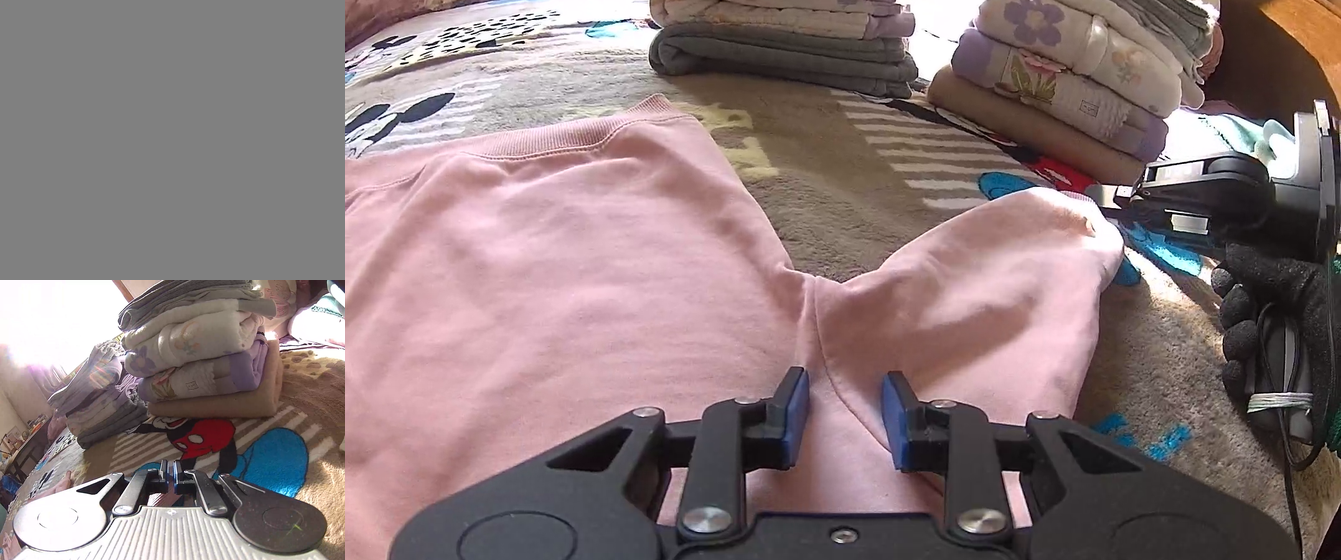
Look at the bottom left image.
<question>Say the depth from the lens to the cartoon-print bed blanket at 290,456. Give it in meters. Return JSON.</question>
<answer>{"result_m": 0.114}</answer>
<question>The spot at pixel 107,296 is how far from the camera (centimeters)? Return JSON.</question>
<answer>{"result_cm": 119.1}</answer>
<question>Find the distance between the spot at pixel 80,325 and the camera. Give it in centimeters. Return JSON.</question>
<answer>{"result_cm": 129.2}</answer>
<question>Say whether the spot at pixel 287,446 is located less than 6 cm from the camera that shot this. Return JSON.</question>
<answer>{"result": false}</answer>
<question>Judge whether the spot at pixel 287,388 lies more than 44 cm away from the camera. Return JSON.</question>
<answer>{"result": false}</answer>
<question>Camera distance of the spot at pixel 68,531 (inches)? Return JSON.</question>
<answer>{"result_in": 1.6}</answer>
